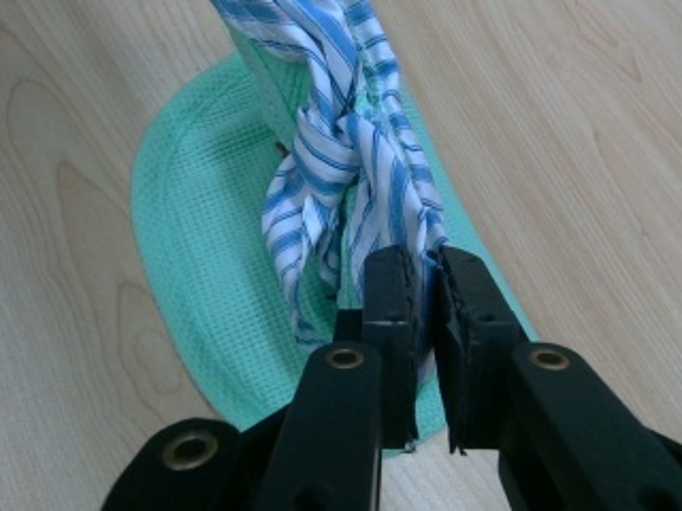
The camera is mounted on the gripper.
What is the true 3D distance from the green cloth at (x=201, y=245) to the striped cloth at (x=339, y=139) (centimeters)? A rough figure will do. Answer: Approximately 10 cm.
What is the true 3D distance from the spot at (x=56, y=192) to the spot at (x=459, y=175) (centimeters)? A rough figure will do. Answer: Approximately 17 cm.
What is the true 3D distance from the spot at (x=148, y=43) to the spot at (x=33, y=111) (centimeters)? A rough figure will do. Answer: Approximately 6 cm.
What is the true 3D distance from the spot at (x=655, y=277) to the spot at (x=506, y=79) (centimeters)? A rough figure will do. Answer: Approximately 12 cm.
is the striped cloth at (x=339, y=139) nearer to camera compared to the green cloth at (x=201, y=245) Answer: yes
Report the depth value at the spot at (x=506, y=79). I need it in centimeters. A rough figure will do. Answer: The depth is 23 cm.
